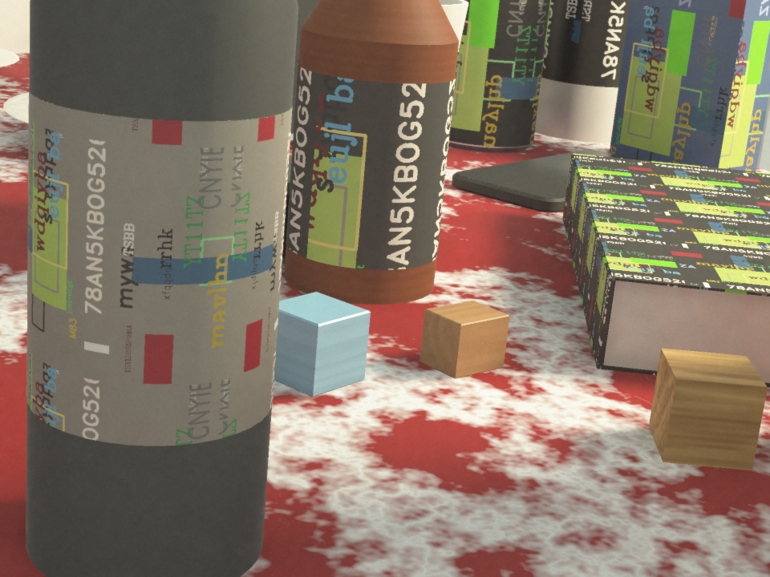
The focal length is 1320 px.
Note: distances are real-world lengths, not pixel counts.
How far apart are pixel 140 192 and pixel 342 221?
0.830 ft

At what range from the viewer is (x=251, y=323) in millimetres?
305

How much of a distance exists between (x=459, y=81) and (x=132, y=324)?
0.60 metres

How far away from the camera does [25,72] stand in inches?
40.07

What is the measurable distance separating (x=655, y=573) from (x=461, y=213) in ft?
1.24

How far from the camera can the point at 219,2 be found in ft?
0.90

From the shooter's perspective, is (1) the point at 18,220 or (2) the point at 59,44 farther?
(1) the point at 18,220

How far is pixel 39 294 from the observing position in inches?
11.83

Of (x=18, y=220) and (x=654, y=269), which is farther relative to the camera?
(x=18, y=220)

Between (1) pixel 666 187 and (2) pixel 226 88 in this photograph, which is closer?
(2) pixel 226 88

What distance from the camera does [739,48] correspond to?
0.80 m

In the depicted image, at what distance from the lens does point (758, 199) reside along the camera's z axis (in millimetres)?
634

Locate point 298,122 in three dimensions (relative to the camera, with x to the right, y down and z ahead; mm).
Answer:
(-35, -68, 540)

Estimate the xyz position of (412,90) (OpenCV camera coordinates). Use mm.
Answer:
(11, -78, 519)

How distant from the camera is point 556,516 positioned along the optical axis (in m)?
0.37

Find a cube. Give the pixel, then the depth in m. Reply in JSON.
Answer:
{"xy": [320, 344], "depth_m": 0.437}

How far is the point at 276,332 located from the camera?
0.32 metres

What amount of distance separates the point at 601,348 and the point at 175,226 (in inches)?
9.56
